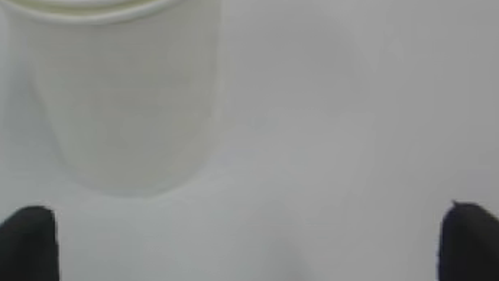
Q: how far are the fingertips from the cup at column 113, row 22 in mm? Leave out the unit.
82
